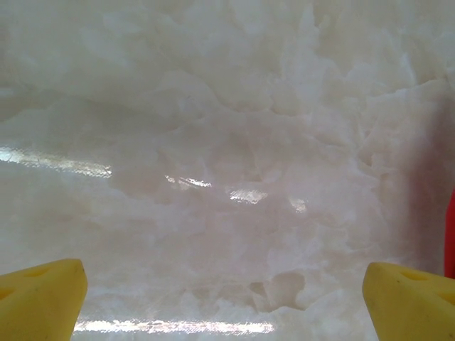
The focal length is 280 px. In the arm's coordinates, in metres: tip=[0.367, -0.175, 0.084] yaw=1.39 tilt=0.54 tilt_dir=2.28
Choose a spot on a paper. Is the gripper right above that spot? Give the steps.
Paper: pixel (449, 238)
Where the gripper would land: (180, 226)
Offset right in the image ~ 0.181 m
Offset up in the image ~ -0.016 m
Image right, in the arm's axes = (cos(yaw), sin(yaw)) = (cos(1.39), sin(1.39)) = (0.180, 0.984)
Image up, in the arm's axes = (-sin(yaw), cos(yaw)) = (-0.984, 0.180)
Move = offset right * image right + offset up * image up = 0.181 * (0.180, 0.984) + (-0.016) * (-0.984, 0.180) = (0.048, 0.175) m
Target = tip + move = (0.367, -0.175) + (0.048, 0.175) = (0.415, 0.000) m
Length of the move = sqrt(0.048**2 + 0.175**2) = 0.181 m
Lined up (within 0.02 m)? 0.181 >= 0.02, so no
